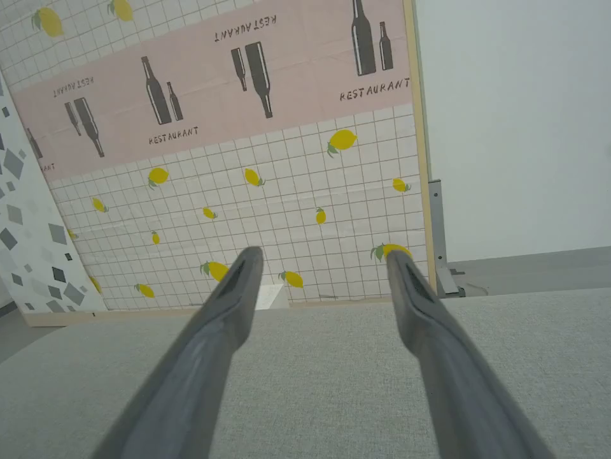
In the real scene, point <112, 253> and point <89, 275> are separated by 18.3 centimeters, point to point.
Going straight from point <273, 81> to point <538, 271> covers 98.3 centimeters.
When point <538, 271> and point <89, 275> are compared by distance to the camera, the closer is point <538, 271>.
Along the camera's viewing axis, point <83, 252> is 120.0 centimeters out.
Point <104, 41> is at a depth of 89.7 centimeters.
